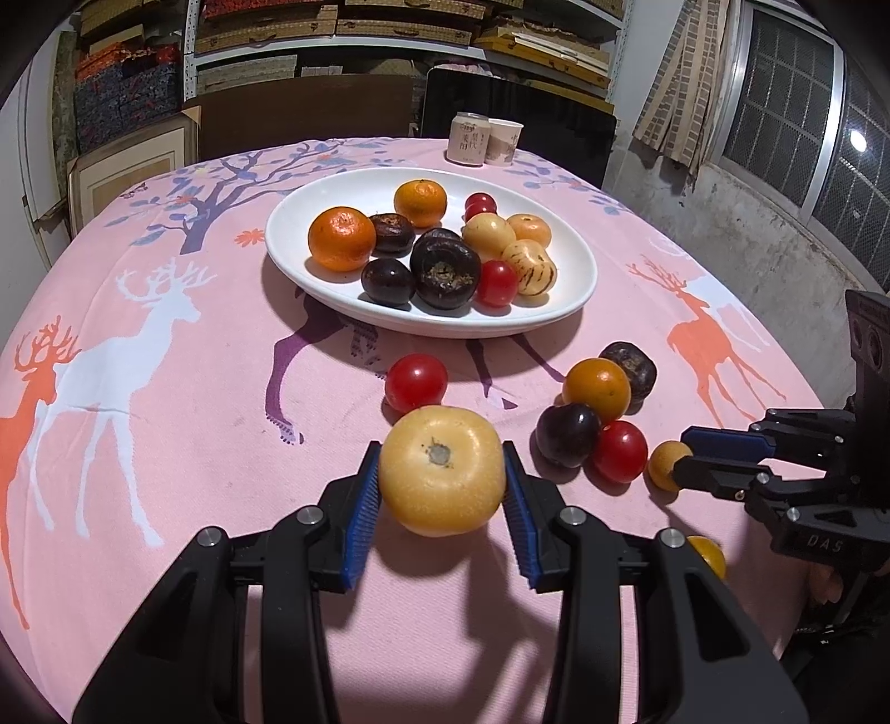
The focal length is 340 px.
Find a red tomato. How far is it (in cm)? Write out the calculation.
Pixel: (418, 378)
Endpoints: (384, 390), (447, 372)
Size in pixels = √((447 − 384)² + (390 − 372)²) = 66 px
Physical size ≈ 3.0 cm
Depth = focal length × physical size / size in pixels = 340 × 3.0 / 66 = 15.5 cm
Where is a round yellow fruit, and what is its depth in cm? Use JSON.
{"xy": [443, 478], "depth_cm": 9.3}
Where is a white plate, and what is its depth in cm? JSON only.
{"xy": [366, 189], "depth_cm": 30.5}
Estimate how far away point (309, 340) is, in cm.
18.8
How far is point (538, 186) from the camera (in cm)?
47.7
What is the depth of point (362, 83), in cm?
93.6
